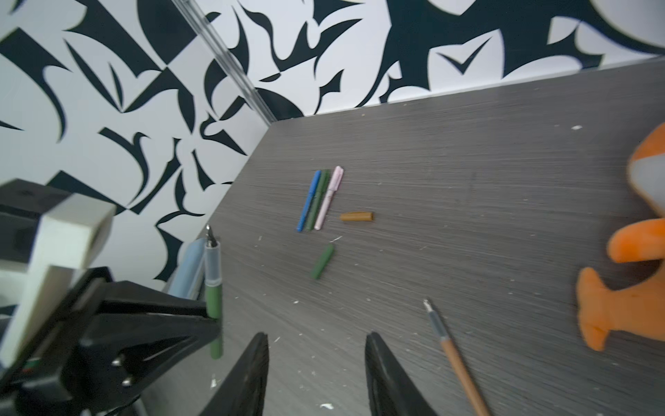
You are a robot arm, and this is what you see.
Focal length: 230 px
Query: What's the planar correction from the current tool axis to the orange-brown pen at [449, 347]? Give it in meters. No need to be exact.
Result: right 0.14 and down 0.14
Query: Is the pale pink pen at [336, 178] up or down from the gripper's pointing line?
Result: down
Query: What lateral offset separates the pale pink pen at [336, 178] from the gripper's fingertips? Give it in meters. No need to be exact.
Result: right 0.04
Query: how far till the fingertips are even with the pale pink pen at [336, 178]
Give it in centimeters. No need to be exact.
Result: 39
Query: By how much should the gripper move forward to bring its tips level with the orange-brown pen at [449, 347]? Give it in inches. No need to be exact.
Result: 4
